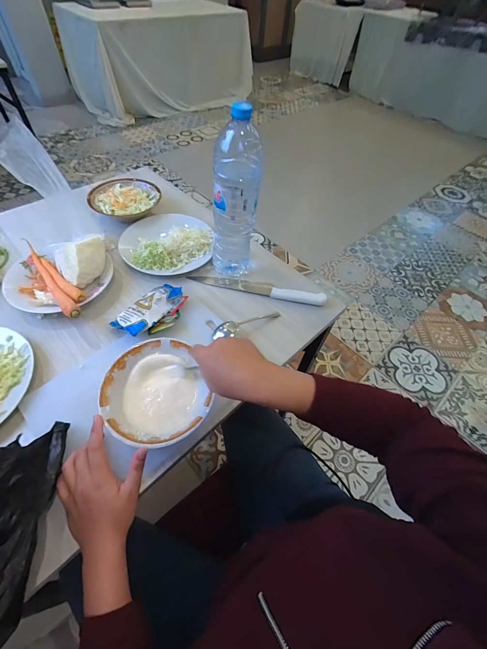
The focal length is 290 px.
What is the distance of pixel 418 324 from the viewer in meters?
1.555

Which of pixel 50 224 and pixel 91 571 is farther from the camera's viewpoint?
pixel 50 224

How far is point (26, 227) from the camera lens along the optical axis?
0.731m

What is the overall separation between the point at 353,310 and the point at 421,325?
0.364m

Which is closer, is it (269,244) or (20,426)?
(20,426)

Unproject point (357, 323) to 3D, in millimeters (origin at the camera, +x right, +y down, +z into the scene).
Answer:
(602, -6, 1527)

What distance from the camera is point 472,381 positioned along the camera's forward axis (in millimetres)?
1388

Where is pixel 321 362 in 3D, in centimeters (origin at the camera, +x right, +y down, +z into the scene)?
(37.0, 18.1, 137.7)

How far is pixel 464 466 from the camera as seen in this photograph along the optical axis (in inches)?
11.01

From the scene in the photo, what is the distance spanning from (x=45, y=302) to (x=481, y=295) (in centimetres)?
218.3

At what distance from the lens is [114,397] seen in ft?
1.451

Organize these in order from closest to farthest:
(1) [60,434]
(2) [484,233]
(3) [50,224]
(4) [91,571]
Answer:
(4) [91,571], (1) [60,434], (3) [50,224], (2) [484,233]

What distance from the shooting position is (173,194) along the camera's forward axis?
920 mm

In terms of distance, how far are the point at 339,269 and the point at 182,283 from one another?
1340 millimetres

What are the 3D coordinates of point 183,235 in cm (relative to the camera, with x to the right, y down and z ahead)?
(-14.0, -20.6, 67.1)

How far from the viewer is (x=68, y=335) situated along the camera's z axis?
0.548 metres

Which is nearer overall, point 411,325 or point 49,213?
point 49,213

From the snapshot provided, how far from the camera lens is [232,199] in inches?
20.07

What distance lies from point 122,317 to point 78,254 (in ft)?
0.512

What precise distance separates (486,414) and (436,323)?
489 millimetres

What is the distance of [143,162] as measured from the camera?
2.454 metres

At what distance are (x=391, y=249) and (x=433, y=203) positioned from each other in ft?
2.760

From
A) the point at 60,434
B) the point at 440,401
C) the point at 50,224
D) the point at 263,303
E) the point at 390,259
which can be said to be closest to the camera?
the point at 60,434
